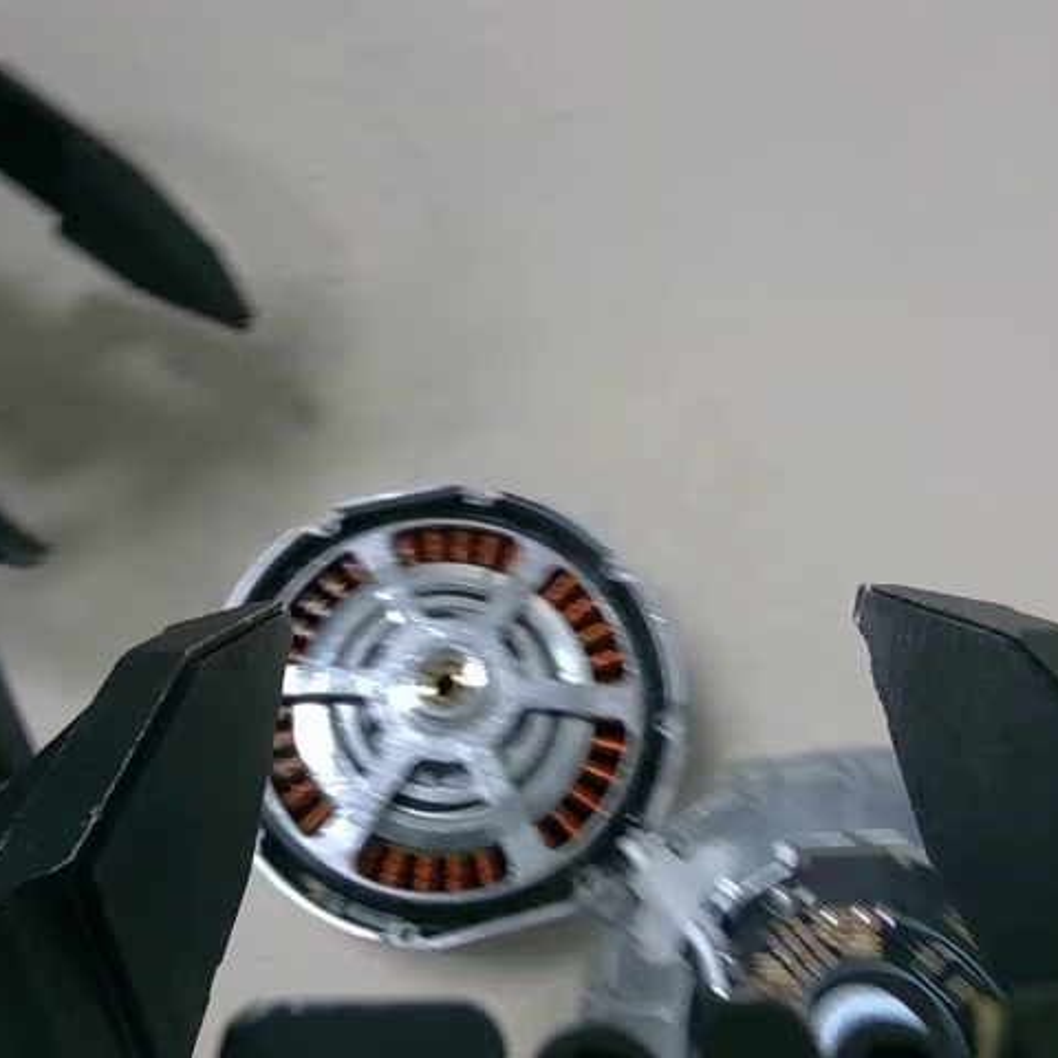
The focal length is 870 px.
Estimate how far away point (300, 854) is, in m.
0.166
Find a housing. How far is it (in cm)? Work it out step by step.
Pixel: (455, 717)
Edge pixels: (437, 490), (491, 932)
Size in pixels = √((491 - 437)² + (932 - 490)²) = 445 px
True size ≈ 9.3 cm
Distance from the camera = focal length · true size / size in pixels = 870 · 9.3 / 445 = 18.2 cm
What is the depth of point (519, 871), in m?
0.164
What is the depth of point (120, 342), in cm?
24.5
